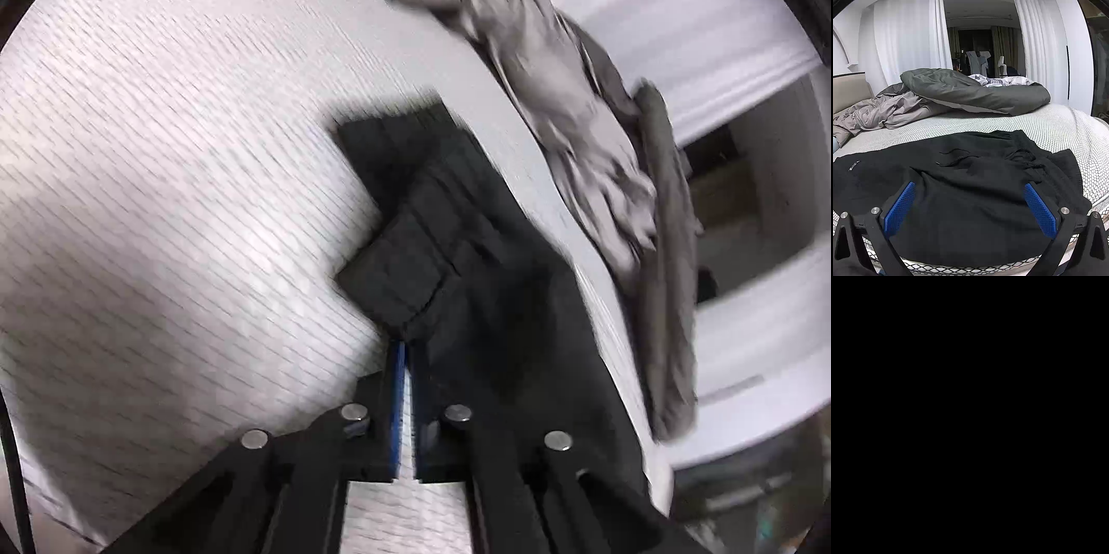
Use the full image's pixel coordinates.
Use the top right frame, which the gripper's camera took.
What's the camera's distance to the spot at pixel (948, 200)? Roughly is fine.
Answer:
7 in
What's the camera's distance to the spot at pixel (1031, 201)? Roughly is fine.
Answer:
3 in
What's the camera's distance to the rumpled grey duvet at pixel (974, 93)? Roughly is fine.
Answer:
25 in
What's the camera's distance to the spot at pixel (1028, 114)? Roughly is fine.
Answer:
26 in
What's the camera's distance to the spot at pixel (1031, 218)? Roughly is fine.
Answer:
5 in
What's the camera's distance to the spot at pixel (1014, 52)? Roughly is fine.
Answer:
127 in
